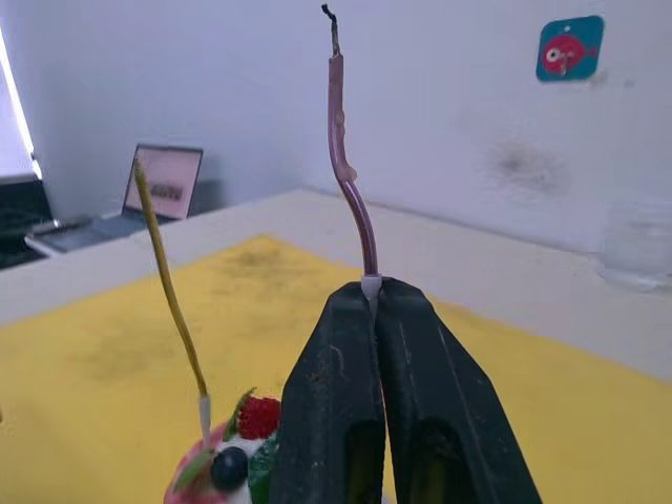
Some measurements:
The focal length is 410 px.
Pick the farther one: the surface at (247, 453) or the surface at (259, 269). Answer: surface at (259, 269)
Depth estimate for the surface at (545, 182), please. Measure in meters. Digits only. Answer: 0.553
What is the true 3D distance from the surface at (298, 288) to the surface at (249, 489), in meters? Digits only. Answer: 0.297
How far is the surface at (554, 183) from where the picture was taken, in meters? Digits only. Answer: 0.545
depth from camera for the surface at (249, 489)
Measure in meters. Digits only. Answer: 0.142
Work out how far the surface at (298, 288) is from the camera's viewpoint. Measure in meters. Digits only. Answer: 0.436
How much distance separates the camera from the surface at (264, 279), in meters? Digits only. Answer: 0.455
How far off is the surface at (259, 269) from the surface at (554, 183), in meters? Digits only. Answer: 0.408
